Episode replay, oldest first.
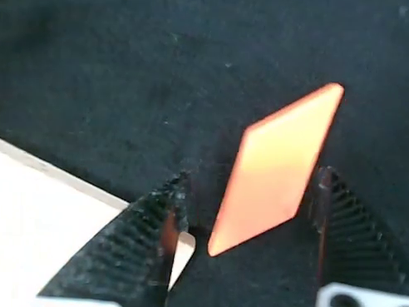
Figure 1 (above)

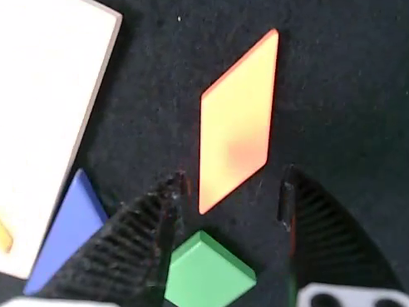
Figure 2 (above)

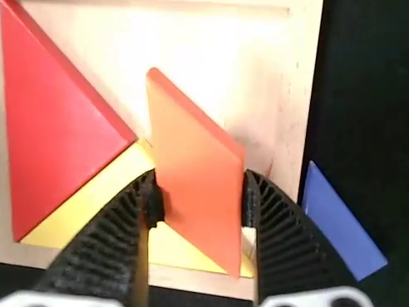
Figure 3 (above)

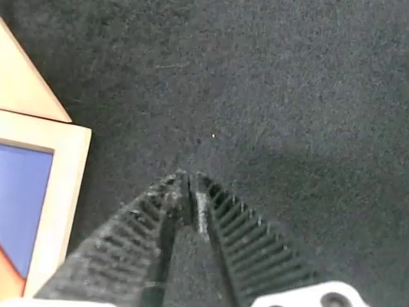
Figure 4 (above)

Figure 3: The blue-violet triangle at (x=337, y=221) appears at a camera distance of 5.7 in.
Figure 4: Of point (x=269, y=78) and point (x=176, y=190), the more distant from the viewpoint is point (x=269, y=78).
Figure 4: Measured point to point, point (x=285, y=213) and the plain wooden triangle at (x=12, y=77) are 5.0 in apart.
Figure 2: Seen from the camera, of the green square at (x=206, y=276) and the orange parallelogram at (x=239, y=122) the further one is the green square.
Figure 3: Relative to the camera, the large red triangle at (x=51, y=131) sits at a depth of 5.9 in.
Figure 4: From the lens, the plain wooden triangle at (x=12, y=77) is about 6.1 in away.
